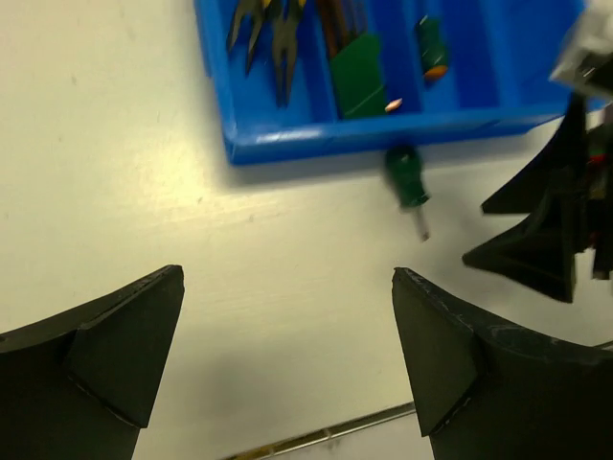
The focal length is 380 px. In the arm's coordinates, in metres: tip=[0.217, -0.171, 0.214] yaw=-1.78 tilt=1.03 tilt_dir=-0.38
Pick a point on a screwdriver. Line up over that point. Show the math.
Screwdriver: pixel (403, 162)
Spot straight below the gripper: (233, 278)
Error right in the image ≈ 0.153 m
Error up in the image ≈ 0.110 m
Image right, in the arm's axes = (cos(yaw), sin(yaw)) = (cos(-1.78), sin(-1.78)) = (-0.208, -0.978)
Image up, in the arm's axes = (-sin(yaw), cos(yaw)) = (0.978, -0.208)
Move = error right * image right + error up * image up = 0.153 * (-0.208, -0.978) + 0.110 * (0.978, -0.208) = (0.076, -0.173) m
New position = tip + move = (0.217, -0.171) + (0.076, -0.173) = (0.293, -0.344) m
Distance to move = sqrt(0.076^2 + (-0.173)^2) = 0.189 m
Lined up to begin with (within 0.02 m)? 0.189 >= 0.02, so no
